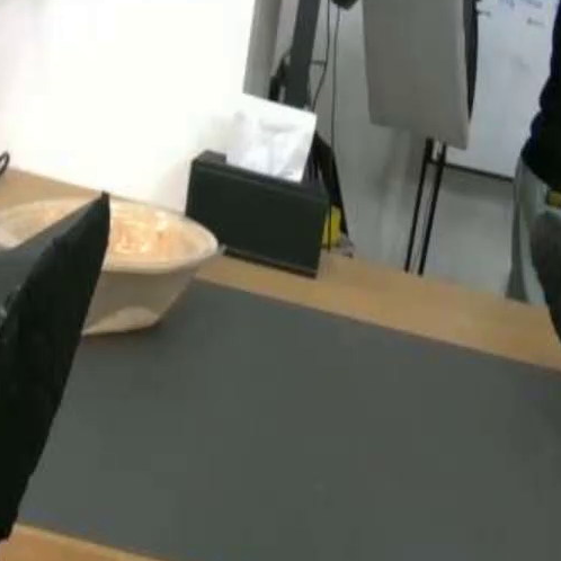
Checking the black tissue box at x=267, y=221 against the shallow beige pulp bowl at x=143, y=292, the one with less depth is the shallow beige pulp bowl.
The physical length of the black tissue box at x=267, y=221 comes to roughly 19.2 centimeters.
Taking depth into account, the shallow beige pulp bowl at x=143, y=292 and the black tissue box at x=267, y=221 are 31.5 centimeters apart.
